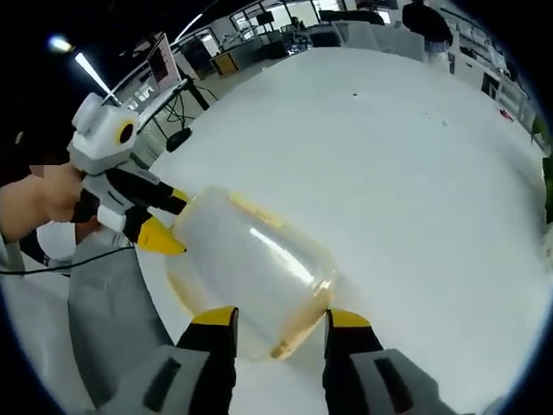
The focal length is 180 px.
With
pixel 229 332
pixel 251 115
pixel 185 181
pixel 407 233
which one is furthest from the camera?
pixel 251 115

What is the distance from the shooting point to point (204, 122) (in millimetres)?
488

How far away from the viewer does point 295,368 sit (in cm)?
14.8

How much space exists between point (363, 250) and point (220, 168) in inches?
11.29

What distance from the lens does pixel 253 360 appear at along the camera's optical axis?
0.541 ft

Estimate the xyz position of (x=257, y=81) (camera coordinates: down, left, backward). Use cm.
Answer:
(-51.7, 7.2, -52.6)

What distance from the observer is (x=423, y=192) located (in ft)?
0.593

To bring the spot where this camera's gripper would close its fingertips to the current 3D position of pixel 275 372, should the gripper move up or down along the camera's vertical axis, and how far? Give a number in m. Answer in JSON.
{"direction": "down", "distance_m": 0.113}

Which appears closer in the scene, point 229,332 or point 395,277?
point 229,332

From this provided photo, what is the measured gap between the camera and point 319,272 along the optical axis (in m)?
0.186

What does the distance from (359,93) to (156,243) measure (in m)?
0.466

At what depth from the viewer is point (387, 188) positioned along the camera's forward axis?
0.203m

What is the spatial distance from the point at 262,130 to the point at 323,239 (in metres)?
0.267

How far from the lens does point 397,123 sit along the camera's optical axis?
0.242 m

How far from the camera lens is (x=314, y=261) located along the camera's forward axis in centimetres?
19.3

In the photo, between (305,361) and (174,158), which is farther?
(174,158)

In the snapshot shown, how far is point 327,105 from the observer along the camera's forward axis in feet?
1.055

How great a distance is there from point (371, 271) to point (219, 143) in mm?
392

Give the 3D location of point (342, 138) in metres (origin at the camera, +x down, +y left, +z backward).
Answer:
(-0.135, -0.107, -0.264)

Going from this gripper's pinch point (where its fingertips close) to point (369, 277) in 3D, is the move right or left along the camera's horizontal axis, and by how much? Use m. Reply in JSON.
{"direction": "right", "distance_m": 0.085}

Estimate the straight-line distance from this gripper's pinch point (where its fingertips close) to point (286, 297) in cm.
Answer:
5.0

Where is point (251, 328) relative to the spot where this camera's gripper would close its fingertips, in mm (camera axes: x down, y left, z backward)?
(59, 40, -42)

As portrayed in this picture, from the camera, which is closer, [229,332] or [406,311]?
[229,332]

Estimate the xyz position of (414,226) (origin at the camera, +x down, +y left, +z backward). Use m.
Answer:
(0.006, -0.161, -0.171)

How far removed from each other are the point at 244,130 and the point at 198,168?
13.4 cm

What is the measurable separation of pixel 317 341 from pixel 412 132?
0.346 m

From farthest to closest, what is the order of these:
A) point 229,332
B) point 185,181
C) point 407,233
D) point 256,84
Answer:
point 256,84
point 185,181
point 407,233
point 229,332
